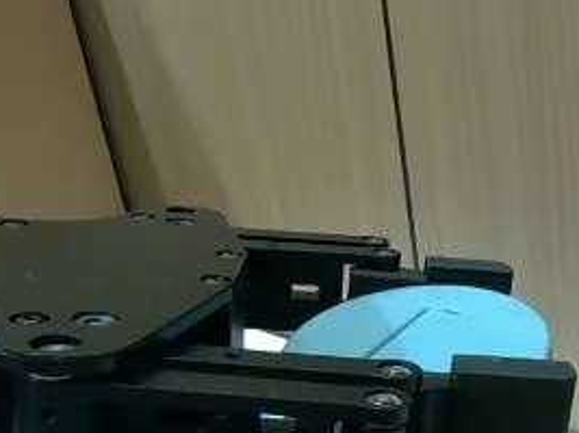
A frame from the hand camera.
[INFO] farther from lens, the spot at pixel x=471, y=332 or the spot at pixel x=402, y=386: the spot at pixel x=471, y=332
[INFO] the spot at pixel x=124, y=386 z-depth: 11.4 cm
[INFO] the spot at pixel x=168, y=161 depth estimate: 85.5 cm
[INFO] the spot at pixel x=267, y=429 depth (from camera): 10.7 cm
